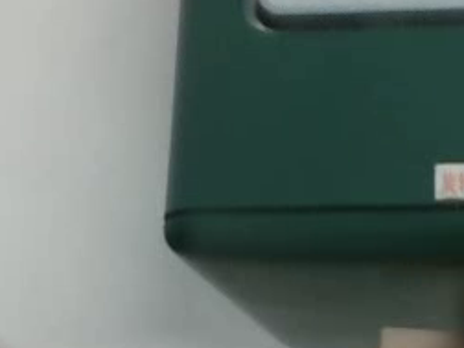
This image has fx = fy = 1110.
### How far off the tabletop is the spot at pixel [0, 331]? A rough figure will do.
0 inches

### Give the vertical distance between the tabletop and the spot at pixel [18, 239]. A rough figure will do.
0 inches

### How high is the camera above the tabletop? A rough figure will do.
13 inches

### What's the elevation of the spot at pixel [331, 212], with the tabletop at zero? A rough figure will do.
6 inches

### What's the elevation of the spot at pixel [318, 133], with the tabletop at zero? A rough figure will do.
6 inches

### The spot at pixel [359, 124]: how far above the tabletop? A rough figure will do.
6 inches

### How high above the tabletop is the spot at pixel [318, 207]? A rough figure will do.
6 inches

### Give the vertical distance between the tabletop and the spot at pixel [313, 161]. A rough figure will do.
6 inches

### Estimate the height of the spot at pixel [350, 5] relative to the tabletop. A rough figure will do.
6 inches

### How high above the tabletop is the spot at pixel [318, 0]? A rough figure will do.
6 inches

